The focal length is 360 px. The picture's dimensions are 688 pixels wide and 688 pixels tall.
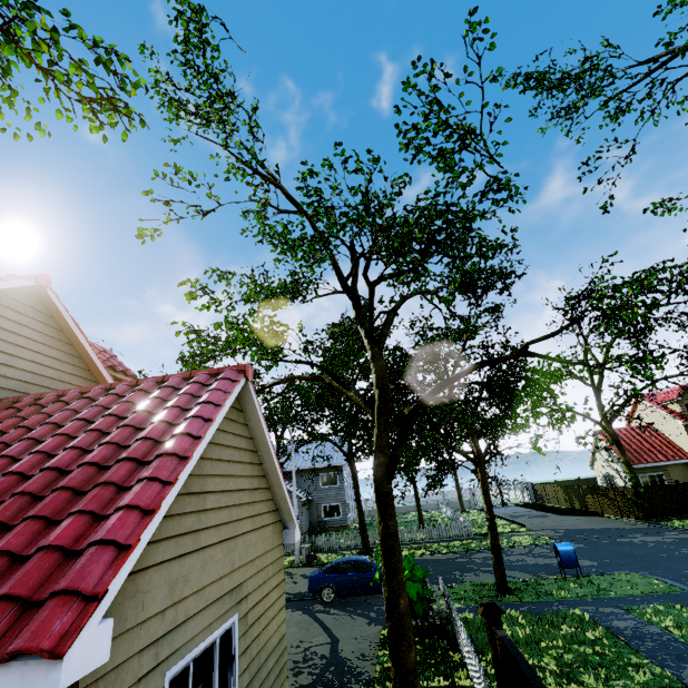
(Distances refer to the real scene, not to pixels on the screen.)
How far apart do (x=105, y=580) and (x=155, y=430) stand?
2333 mm

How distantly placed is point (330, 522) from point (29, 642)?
3668cm

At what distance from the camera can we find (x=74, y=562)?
3.40m

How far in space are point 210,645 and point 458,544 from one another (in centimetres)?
2174

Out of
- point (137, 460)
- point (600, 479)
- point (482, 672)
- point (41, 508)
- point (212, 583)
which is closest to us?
point (41, 508)

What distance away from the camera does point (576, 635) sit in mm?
9522

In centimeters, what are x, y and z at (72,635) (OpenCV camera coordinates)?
(-209, 225, 276)

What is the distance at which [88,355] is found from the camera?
9.61 meters

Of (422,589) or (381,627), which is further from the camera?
(381,627)

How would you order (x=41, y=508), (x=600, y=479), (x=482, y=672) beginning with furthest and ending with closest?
(x=600, y=479), (x=482, y=672), (x=41, y=508)

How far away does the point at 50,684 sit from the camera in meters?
2.61

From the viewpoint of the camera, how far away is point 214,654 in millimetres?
5200

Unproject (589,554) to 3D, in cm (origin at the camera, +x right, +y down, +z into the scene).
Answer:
(1224, 1051, 1767)

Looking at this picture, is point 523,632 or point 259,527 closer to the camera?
point 259,527

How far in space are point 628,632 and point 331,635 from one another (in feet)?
27.1

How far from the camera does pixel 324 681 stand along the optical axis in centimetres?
836

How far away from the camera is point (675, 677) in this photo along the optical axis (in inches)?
282

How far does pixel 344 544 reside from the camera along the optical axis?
1061 inches

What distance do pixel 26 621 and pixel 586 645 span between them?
11.8m

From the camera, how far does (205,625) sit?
4954 millimetres

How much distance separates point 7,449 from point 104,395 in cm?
153

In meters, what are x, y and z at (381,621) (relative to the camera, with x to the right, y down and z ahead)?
(1.25, 9.28, 11.90)

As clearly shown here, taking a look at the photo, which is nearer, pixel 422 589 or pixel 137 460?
pixel 137 460
